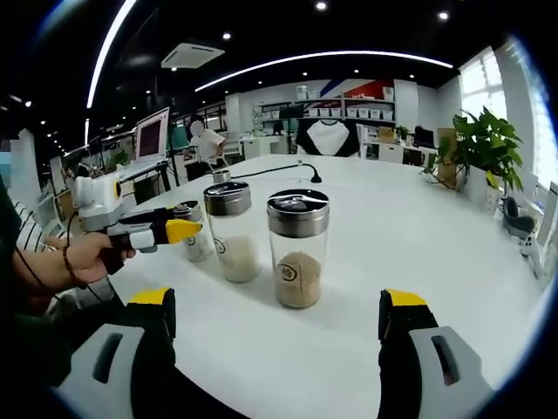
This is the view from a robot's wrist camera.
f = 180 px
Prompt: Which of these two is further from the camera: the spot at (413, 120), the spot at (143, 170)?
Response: The spot at (413, 120)

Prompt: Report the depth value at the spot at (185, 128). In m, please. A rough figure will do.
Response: 1.7 meters

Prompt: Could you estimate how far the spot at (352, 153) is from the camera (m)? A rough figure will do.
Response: 1.2 meters

